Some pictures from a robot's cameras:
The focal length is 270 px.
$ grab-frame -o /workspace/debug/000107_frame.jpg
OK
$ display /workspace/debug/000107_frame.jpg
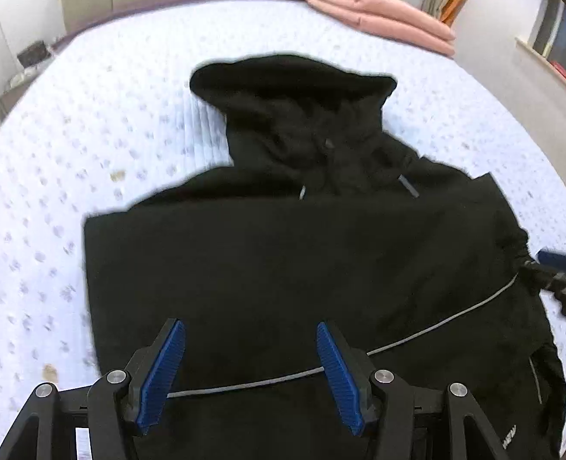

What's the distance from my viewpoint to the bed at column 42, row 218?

226 mm

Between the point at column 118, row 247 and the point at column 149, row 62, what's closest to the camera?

the point at column 118, row 247

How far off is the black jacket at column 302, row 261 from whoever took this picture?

211 mm

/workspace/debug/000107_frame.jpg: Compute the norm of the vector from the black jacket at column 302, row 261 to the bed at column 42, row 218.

309 mm

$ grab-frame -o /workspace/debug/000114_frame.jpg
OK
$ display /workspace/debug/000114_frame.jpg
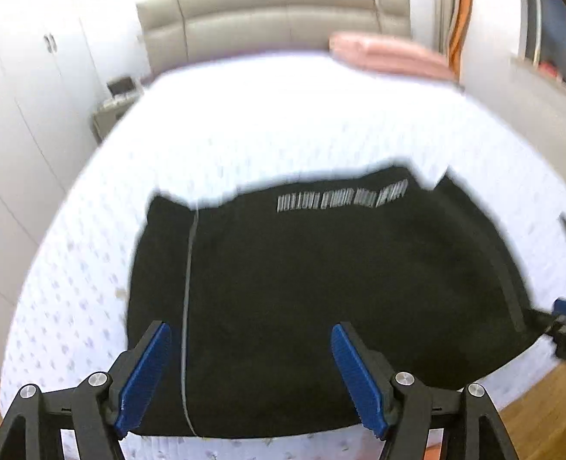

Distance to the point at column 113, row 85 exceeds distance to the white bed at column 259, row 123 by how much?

819 mm

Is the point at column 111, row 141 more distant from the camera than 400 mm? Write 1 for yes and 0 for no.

1

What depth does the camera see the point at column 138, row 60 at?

1497 mm

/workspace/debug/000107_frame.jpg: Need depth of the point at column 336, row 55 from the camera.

556 mm

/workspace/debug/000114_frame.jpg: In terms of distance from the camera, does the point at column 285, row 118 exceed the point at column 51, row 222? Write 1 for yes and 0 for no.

0

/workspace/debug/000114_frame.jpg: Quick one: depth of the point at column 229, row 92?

921 mm

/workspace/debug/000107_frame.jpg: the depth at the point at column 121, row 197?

256 mm

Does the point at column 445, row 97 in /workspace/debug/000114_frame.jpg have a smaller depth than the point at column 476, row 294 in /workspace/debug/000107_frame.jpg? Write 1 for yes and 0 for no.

0

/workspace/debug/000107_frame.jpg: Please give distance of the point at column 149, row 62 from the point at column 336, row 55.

438 mm

